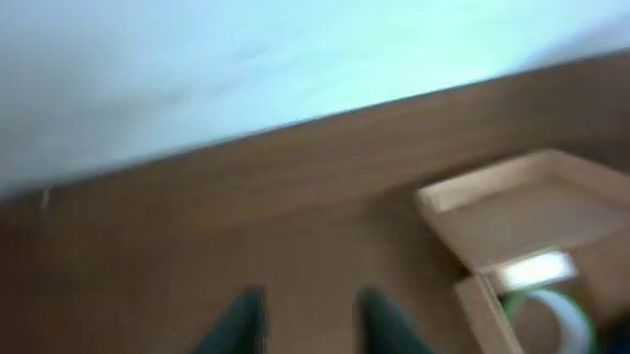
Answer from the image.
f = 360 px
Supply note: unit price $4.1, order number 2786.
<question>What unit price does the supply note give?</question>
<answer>$4.1</answer>
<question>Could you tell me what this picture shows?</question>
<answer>A blurry view of a brown surface with open tan boxes at the right, one holding a round green and white item, and a pale area behind.</answer>
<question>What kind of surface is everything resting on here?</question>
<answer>It is a plain, dark brown surface.</answer>
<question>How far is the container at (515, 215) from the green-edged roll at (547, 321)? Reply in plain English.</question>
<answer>My estimate is 135mm.</answer>
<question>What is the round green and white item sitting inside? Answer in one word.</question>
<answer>Box</answer>
